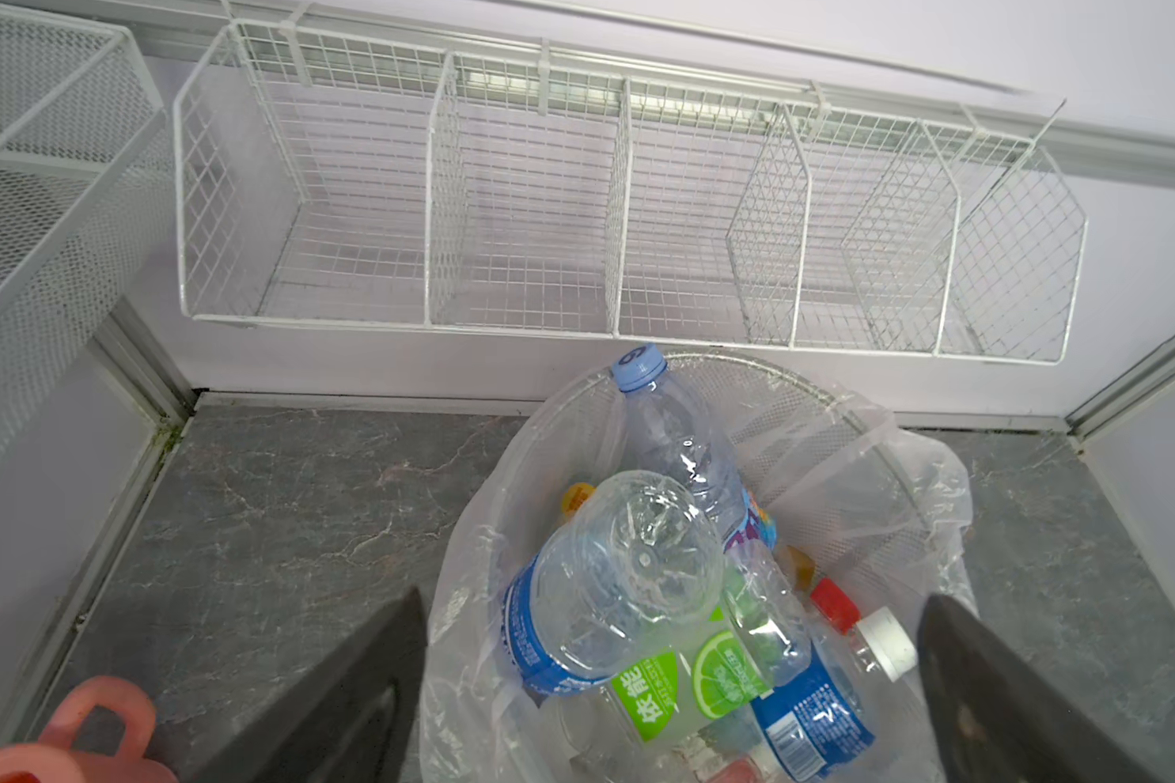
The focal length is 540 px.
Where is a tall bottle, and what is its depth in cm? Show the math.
Position in the image: (625, 575)
Edges: (571, 522), (650, 653)
Apparent size = √((650 - 571)² + (653 - 522)²) = 153 px
True size ≈ 6.6 cm
Distance from the camera = focal length × true size / apparent size = 540 × 6.6 / 153 = 23.3 cm
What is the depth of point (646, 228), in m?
0.48
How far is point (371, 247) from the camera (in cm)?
47.5
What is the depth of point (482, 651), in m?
0.23
